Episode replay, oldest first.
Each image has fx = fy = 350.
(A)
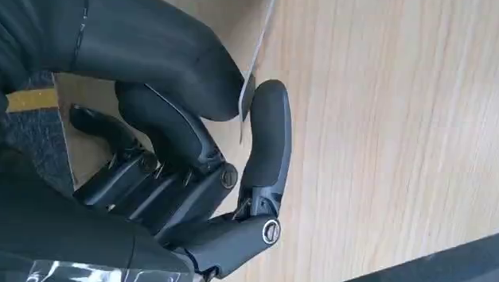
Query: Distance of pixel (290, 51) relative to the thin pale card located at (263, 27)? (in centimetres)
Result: 2.0 centimetres
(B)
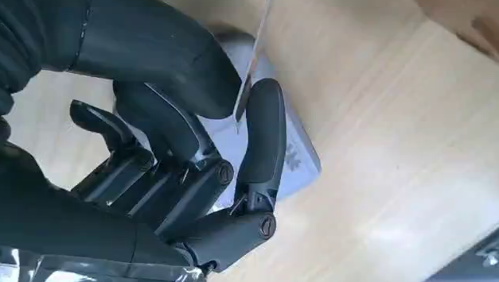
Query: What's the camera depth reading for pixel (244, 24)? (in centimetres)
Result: 17.7 centimetres
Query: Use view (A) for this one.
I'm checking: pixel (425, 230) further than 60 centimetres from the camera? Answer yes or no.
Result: no
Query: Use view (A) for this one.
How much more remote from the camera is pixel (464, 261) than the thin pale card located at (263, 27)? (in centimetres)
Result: 152.3 centimetres
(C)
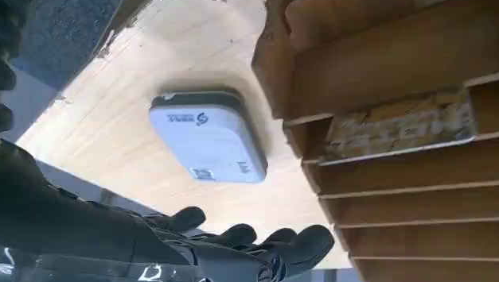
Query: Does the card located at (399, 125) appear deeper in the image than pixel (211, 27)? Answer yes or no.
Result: no
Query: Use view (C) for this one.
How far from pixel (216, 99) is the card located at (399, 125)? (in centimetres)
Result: 17.8 centimetres
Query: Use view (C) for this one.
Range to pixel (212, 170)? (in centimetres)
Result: 36.8 centimetres
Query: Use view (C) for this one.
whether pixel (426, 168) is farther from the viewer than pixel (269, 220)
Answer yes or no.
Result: no
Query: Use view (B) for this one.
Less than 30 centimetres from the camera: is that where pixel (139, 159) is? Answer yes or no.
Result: yes
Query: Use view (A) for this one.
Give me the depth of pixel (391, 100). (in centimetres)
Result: 19.1 centimetres
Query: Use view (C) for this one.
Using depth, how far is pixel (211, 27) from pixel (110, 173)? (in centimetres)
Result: 31.9 centimetres
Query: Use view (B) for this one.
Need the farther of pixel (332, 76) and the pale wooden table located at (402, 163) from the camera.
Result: the pale wooden table located at (402, 163)
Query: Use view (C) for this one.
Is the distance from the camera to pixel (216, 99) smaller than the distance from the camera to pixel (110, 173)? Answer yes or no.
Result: yes
